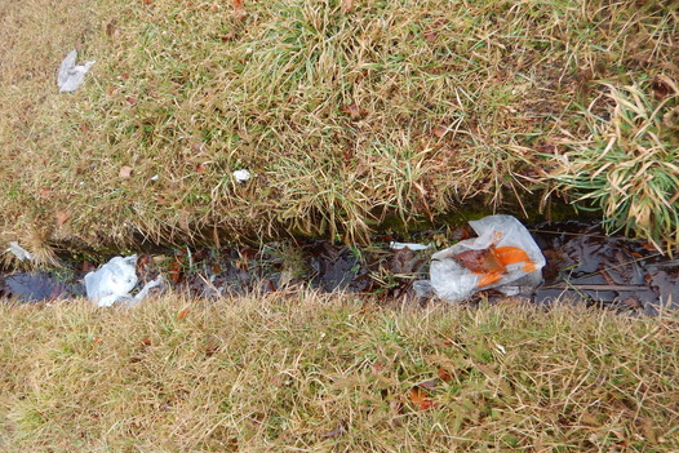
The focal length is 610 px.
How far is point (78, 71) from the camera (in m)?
2.603
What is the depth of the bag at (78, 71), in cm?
263.3
